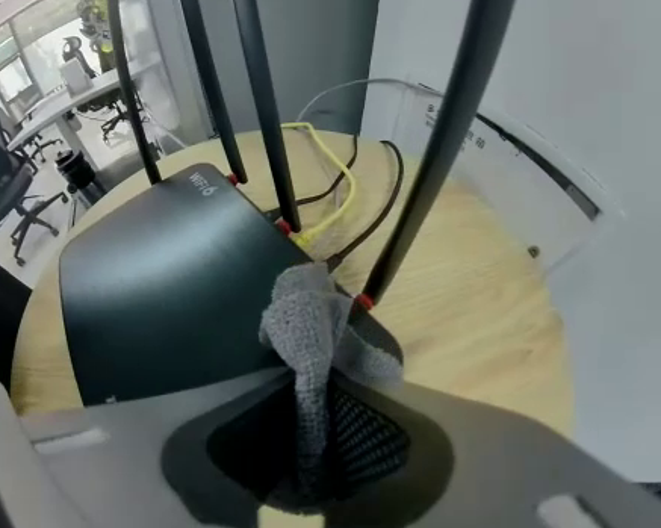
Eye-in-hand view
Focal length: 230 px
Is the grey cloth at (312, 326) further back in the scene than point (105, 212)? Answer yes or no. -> No
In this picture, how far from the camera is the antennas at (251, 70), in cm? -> Roughly 9.7 centimetres
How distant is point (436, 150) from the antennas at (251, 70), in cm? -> Roughly 10.5 centimetres
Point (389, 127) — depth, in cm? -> Roughly 36.0 centimetres
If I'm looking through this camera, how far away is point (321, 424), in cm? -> Roughly 9.9 centimetres
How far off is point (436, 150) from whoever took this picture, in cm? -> Roughly 7.5 centimetres
